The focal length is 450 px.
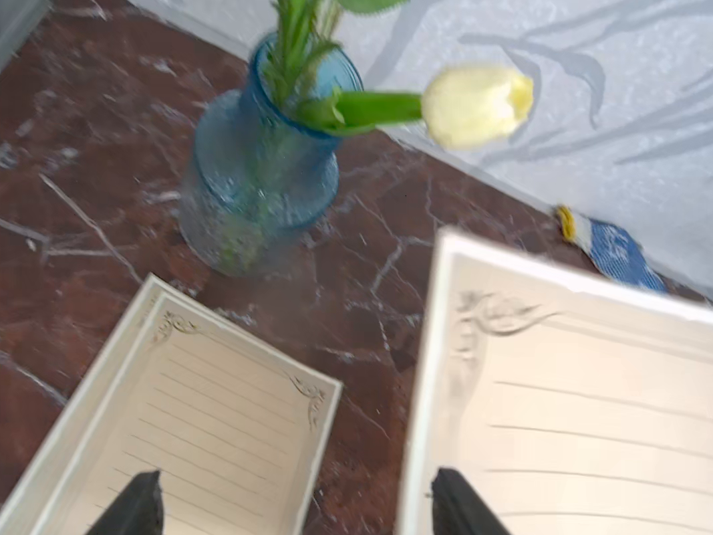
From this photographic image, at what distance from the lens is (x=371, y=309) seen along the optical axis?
0.48 m

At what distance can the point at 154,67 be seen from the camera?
0.45 m

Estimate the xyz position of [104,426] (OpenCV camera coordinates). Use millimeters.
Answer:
(-194, 114, 329)

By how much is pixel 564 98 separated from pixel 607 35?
0.267ft

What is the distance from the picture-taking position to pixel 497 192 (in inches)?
25.53

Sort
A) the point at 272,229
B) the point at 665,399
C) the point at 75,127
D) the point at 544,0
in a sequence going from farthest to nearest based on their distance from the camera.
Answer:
the point at 544,0
the point at 75,127
the point at 272,229
the point at 665,399

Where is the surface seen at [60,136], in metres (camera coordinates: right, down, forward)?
(-0.277, -0.115, 0.380)

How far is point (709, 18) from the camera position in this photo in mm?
474

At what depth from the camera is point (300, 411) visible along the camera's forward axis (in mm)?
410

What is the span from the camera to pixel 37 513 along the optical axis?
0.962 ft

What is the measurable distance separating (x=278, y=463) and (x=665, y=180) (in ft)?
2.01

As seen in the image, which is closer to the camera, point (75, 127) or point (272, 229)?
point (272, 229)

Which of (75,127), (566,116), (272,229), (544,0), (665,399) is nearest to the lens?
(665,399)

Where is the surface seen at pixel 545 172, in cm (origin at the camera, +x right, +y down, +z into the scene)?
(26.2, -12.9, 67.2)

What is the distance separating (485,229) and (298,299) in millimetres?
289

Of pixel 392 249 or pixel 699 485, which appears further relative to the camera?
pixel 392 249

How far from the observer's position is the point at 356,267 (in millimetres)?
492

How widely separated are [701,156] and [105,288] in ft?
2.33

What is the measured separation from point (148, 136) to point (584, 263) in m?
0.60

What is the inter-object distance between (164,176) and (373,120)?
0.25m

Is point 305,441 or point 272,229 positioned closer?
point 272,229

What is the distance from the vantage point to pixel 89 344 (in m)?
0.34

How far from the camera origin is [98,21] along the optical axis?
1.430 feet
